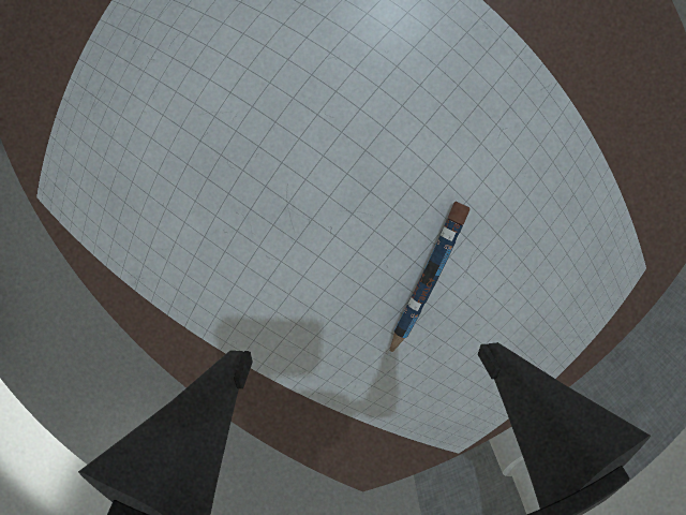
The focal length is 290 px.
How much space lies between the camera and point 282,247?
0.186 metres

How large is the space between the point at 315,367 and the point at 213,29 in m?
0.261

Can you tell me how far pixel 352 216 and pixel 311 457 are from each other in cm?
29.6

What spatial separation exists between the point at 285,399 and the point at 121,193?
228mm

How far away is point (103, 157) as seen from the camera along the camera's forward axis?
155 millimetres

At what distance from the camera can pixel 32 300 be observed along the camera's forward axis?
962 millimetres

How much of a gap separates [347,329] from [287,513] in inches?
109.55

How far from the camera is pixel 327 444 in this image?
0.913ft

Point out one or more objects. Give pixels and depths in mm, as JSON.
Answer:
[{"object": "marker", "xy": [430, 273], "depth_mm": 183}]

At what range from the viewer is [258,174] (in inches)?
6.58

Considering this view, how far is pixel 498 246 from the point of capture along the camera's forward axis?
0.616 ft

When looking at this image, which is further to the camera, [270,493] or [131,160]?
[270,493]

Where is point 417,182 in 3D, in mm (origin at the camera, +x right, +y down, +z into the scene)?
(46, -46, 171)

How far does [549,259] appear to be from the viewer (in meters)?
0.193

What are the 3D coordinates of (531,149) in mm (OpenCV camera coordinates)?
(131, -75, 161)

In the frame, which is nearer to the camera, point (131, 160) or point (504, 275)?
point (131, 160)

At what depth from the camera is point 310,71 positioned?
144 millimetres

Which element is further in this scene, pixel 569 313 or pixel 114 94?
pixel 569 313
